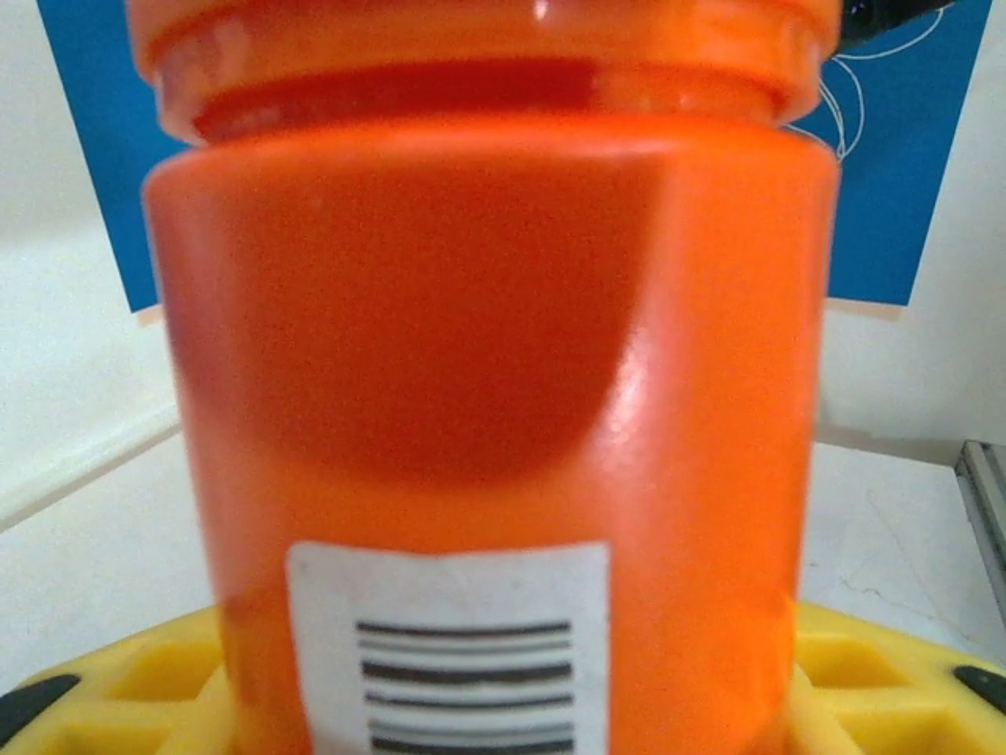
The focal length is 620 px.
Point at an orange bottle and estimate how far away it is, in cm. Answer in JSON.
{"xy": [494, 250], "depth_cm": 4.4}
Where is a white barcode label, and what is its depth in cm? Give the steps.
Position in the image: (469, 653)
Edge pixels: (296, 648), (607, 648)
Size in pixels = 607 - 296 = 311 px
Real size ≈ 2.6 cm
Distance from the camera = focal length · real size / size in pixels = 620 · 2.6 / 311 = 5.2 cm
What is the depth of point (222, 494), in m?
0.053
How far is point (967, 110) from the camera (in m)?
0.490
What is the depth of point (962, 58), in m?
0.475
